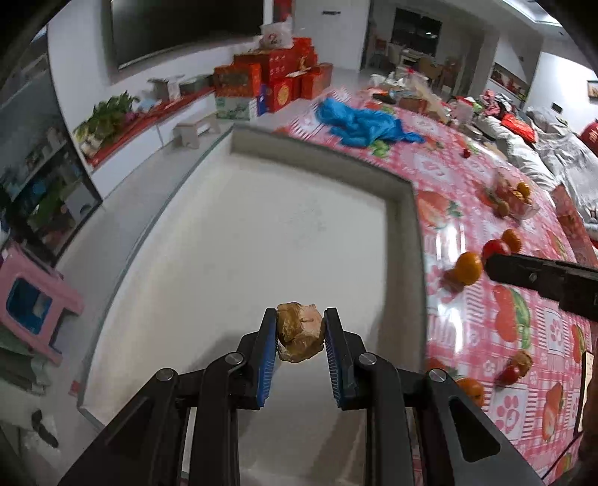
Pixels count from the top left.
How far is the spot at (445,132) from where the picture was taken, in millimetres? A rough figure will do.
464 mm.
From the camera's point of view, which is nearer: the empty tray at pixel (410,239) or the walnut at pixel (300,331)?
The walnut.
Estimate the distance between the camera and the spot at (294,236). Use millimetres. A rough figure will do.
197 mm.
